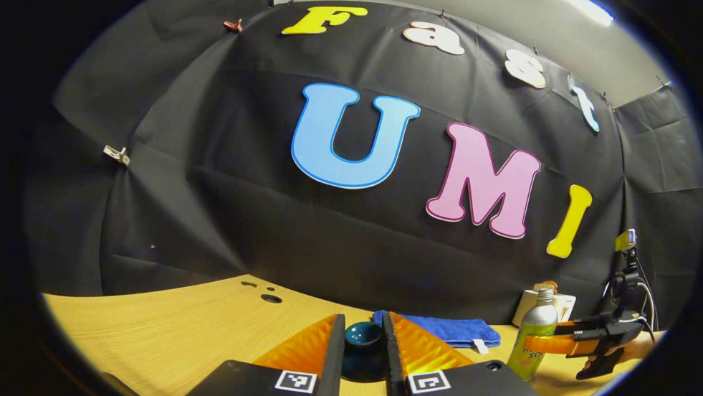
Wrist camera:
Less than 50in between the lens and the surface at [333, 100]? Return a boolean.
true

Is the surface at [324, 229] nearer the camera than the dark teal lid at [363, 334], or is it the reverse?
Depth-wise, of the surface at [324, 229] and the dark teal lid at [363, 334], the nearer is the dark teal lid at [363, 334].

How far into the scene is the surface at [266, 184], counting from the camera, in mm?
The range from the camera to the surface at [266, 184] is 616mm.

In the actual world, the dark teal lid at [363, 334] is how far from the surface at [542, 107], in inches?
Between the dark teal lid at [363, 334] and the surface at [542, 107], the distance is 44.1in.

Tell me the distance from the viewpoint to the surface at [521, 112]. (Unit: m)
In this image, the depth of the surface at [521, 112] is roughly 0.661m.

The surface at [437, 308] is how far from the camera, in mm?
The camera is separated from the surface at [437, 308] by 593mm.

